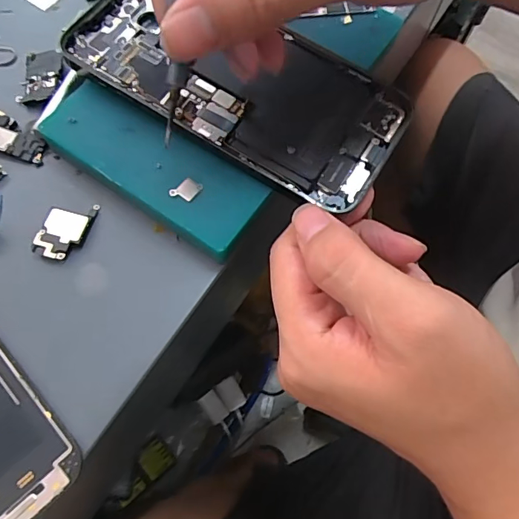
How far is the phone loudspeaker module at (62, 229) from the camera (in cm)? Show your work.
Opposite edges: (93, 205), (63, 261)
Real size ~ 2.9 cm
Apparent size = sqrt((93 - 63)**2 + (261 - 205)**2) = 64 px
Focal length ~ 450 px
Depth = focal length * real size / apparent size = 450 * 2.9 / 64 = 20.4 cm
